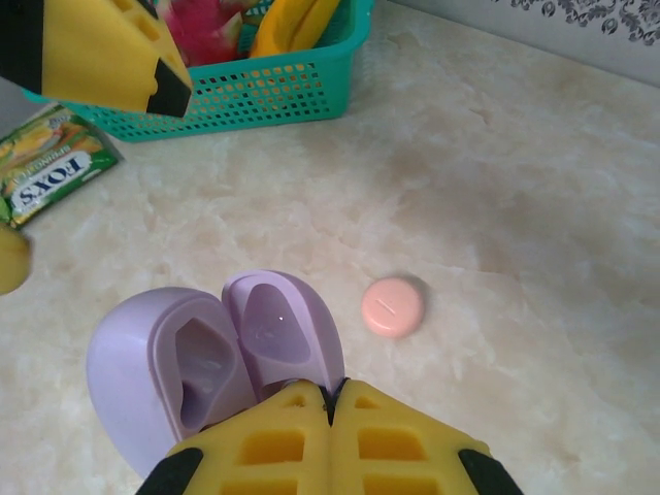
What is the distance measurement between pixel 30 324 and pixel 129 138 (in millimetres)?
229

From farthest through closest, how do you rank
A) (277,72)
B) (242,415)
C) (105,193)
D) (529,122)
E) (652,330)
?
(105,193)
(529,122)
(277,72)
(652,330)
(242,415)

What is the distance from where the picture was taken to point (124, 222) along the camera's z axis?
43.3cm

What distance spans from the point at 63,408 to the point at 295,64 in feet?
1.17

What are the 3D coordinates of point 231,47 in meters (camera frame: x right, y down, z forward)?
(-0.109, -0.226, 0.446)

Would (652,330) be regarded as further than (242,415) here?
Yes

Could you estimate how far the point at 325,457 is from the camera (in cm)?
6.1

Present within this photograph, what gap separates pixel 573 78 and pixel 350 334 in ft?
1.14

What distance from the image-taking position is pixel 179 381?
72 millimetres

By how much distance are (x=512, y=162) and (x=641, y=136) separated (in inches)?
4.55

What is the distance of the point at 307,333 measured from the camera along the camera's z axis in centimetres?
8.3

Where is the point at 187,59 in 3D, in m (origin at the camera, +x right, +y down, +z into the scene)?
(-0.151, -0.203, 0.425)

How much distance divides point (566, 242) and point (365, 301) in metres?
0.17

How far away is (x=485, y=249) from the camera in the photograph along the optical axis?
1.120 ft

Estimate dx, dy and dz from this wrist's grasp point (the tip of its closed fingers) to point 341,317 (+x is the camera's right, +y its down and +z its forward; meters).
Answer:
(0.009, 0.019, 0.244)

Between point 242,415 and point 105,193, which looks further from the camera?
point 105,193

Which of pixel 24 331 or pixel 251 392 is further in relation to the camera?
pixel 24 331

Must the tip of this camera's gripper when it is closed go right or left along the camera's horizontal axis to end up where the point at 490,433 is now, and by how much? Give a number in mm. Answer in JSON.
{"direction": "right", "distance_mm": 109}

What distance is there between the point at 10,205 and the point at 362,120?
0.40 meters

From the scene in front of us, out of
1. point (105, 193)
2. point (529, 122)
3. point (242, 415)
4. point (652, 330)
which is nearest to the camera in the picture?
point (242, 415)

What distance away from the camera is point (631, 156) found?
35.7 centimetres

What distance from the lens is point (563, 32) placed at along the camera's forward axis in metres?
0.41

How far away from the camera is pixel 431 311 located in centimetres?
32.5

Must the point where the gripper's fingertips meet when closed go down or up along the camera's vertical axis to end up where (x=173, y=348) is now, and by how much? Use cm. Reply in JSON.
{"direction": "up", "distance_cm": 1.8}

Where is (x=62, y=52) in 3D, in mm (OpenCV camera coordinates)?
(-99, -74, 148)

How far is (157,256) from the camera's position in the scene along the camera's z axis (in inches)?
15.86

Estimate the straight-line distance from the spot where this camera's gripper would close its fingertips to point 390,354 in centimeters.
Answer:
23.1
